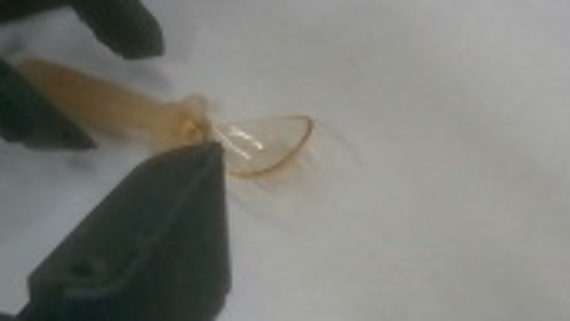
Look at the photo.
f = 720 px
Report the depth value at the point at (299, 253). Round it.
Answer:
0.22 m
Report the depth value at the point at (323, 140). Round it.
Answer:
0.24 m
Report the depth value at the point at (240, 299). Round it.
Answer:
0.21 m
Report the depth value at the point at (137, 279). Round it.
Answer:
0.07 m
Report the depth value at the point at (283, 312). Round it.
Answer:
0.21 m
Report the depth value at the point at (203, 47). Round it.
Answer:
0.28 m
